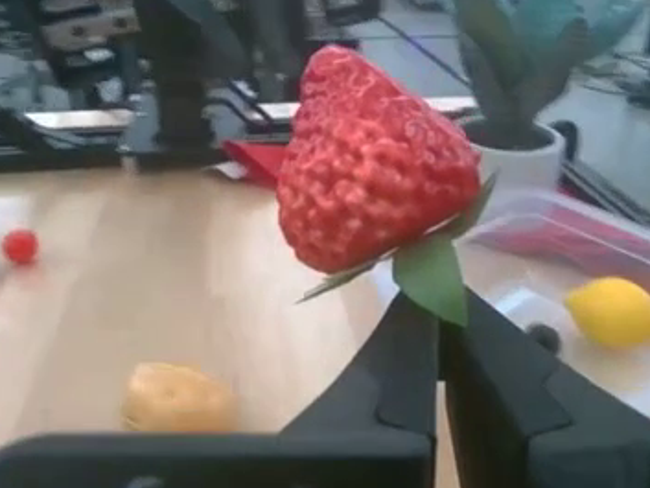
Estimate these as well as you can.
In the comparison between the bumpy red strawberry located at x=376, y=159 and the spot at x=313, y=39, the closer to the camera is the bumpy red strawberry located at x=376, y=159.
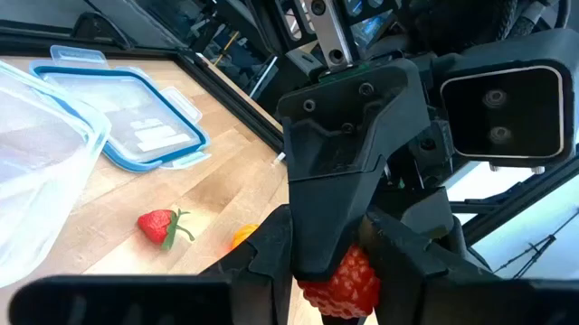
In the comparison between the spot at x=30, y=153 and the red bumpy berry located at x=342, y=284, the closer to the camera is the red bumpy berry located at x=342, y=284.
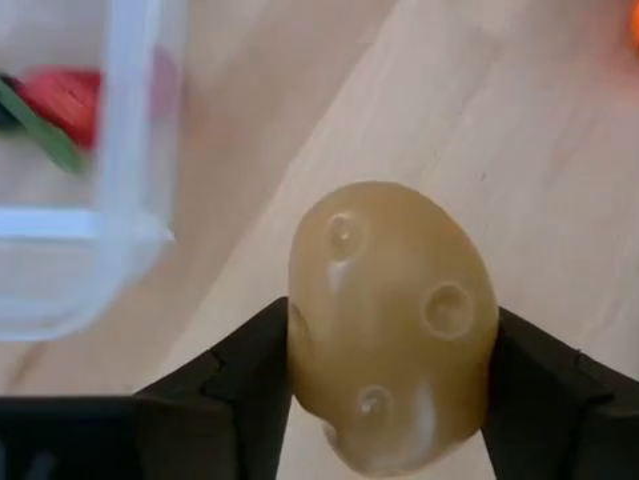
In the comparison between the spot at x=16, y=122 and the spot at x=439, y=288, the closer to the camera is the spot at x=439, y=288.
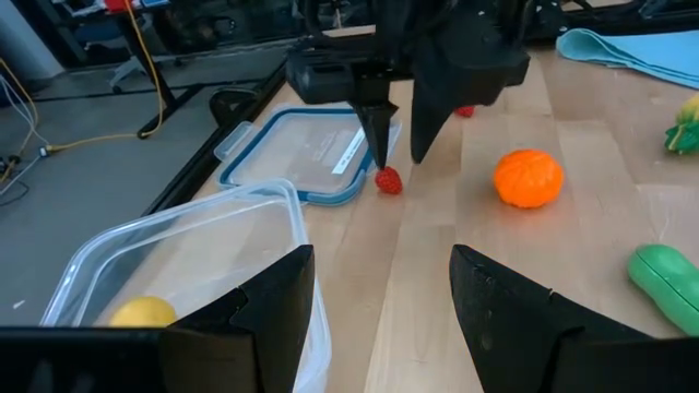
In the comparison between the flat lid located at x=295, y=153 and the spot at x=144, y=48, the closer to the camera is the flat lid located at x=295, y=153.
